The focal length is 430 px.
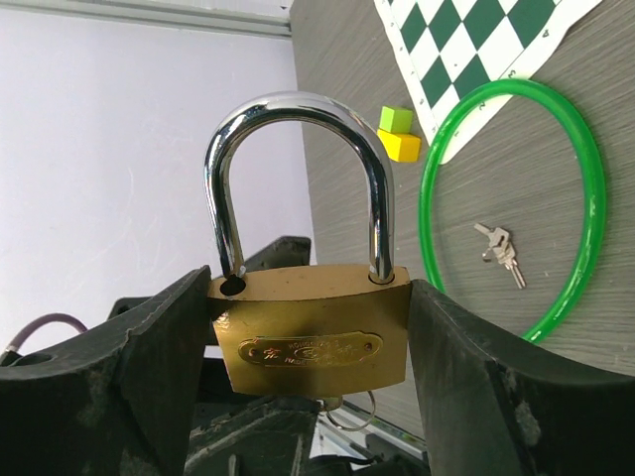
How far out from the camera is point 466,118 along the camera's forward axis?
0.380m

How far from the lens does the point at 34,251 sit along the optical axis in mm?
669

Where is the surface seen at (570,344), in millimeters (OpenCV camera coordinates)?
(178, 75, 300)

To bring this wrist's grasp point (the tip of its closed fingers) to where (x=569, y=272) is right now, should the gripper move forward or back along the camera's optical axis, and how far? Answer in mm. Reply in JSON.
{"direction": "forward", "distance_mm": 148}

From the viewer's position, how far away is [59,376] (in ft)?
0.199

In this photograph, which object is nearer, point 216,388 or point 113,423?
point 113,423

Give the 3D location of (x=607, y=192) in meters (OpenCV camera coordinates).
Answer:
(0.183, -0.028, 0.268)

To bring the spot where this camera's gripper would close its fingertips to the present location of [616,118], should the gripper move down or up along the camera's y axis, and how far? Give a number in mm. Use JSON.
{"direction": "up", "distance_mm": 91}

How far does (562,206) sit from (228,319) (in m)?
0.261

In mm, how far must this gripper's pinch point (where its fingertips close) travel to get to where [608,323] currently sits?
230

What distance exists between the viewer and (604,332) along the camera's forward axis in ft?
0.905

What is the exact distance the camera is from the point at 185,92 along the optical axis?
0.791 metres

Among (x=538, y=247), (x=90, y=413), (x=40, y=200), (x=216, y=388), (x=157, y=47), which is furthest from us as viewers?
(x=157, y=47)

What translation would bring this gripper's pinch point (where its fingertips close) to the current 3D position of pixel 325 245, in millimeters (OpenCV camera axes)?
(17, -5, 563)

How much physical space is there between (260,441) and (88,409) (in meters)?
0.134

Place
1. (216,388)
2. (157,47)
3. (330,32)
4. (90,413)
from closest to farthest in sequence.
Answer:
(90,413) → (216,388) → (330,32) → (157,47)

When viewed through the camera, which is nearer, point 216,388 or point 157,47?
point 216,388

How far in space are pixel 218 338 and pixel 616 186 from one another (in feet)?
0.842

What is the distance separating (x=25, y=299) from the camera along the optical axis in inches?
25.79

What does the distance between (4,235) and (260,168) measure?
0.429m

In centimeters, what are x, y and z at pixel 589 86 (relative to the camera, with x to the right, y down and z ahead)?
(17.6, -9.8, 27.4)

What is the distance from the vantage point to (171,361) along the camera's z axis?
0.322ft

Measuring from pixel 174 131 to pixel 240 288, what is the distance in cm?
70.7

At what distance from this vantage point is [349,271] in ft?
0.473

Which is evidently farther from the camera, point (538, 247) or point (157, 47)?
point (157, 47)

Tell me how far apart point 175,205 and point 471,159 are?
1.774 feet

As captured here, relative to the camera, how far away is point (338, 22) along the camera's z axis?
0.609 metres
